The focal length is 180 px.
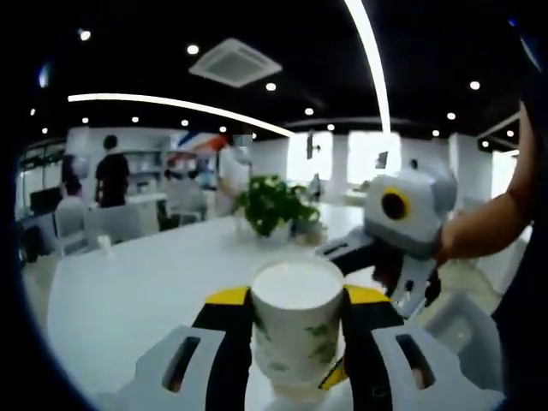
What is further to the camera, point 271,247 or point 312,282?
point 271,247

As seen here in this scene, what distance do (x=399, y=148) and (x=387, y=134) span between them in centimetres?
57.2

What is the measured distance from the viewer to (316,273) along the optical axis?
0.336ft

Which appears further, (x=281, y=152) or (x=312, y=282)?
(x=281, y=152)

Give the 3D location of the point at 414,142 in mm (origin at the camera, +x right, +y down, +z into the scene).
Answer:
(3626, -1999, 4263)

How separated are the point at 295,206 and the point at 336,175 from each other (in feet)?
16.874

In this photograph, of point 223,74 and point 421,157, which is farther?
point 421,157

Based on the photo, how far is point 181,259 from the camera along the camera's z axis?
60.9cm

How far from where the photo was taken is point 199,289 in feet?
1.480

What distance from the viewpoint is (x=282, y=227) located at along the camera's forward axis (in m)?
0.817

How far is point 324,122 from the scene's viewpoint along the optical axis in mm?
4664

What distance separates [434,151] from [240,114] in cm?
554.7

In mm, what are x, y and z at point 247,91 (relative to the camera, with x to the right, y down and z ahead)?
(-953, -2530, 3213)

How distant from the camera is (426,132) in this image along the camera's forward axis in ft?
13.136

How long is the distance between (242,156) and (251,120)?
140.93 inches

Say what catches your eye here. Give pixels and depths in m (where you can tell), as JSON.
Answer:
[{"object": "paper cup", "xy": [297, 330], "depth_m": 0.078}, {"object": "small white cup", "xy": [104, 243]}, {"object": "white table", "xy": [128, 291]}, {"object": "bare forearm", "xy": [484, 227]}, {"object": "potted green plant", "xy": [272, 205], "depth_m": 0.713}]

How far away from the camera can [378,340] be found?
5.0cm

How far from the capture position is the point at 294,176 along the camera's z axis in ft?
20.481
